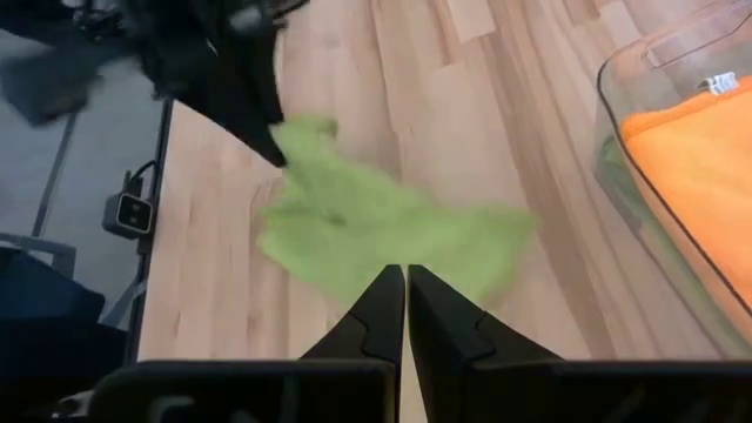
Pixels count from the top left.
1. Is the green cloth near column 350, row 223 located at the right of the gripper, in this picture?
No.
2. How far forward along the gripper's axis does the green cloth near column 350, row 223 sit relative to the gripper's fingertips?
27.1 cm.
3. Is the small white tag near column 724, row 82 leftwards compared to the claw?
No.
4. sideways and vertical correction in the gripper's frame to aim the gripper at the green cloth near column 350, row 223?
Left by 3.5 cm / down by 9.1 cm.
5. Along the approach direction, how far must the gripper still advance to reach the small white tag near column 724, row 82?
19.9 cm.
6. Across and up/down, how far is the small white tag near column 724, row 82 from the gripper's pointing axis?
Right by 24.7 cm / up by 5.0 cm.
